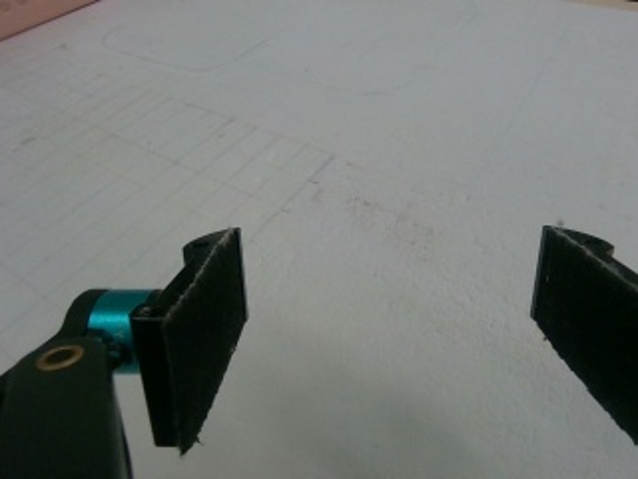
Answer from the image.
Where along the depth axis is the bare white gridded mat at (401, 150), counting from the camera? 0.24 m
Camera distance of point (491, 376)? 0.15 m
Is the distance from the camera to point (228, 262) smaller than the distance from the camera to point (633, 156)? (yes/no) Yes
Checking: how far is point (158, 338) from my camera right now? 0.07 m
